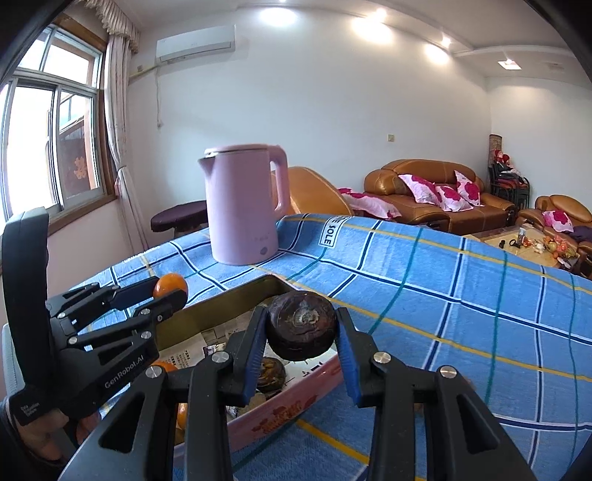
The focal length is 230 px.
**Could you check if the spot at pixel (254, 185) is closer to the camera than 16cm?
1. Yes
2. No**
2.

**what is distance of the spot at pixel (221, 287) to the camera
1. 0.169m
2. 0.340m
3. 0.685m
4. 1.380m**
2.

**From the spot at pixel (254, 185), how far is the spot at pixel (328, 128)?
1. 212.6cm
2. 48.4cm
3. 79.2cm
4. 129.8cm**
1.

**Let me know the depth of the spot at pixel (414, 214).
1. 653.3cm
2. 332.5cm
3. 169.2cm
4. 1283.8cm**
3.

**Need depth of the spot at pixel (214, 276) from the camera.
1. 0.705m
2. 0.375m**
2.

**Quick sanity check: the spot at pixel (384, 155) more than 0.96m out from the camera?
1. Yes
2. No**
1.

